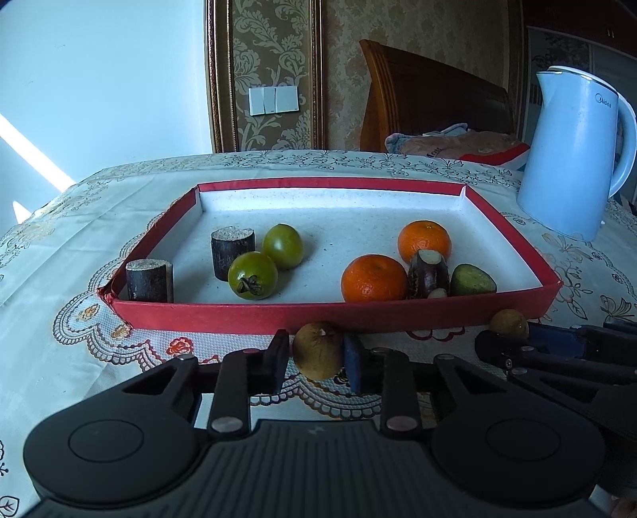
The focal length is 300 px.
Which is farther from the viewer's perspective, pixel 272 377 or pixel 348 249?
pixel 348 249

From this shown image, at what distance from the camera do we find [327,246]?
26.1cm

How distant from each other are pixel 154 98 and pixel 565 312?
3.150 ft

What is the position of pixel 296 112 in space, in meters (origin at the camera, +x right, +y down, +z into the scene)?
(-0.064, -0.506, 0.896)

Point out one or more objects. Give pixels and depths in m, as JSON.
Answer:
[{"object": "white floor", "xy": [309, 281], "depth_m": 0.222}, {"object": "small brown round fruit", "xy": [319, 351], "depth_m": 0.139}]

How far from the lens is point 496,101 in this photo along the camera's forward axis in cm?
164.8

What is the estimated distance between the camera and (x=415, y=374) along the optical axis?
8.9 cm

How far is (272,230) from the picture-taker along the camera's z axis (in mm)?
223

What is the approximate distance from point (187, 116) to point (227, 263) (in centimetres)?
73.6

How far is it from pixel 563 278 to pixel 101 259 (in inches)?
18.35

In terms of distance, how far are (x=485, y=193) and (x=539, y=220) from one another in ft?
0.313

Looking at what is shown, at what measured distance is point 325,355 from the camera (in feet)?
0.459

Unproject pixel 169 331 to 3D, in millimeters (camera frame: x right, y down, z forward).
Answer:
(-96, 44, 178)

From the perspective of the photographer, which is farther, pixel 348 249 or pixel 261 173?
pixel 261 173

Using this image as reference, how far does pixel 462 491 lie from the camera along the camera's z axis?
0.038 m

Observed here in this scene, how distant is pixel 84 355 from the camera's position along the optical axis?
0.153 m

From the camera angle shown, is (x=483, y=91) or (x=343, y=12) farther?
(x=483, y=91)

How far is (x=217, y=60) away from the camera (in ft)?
2.148
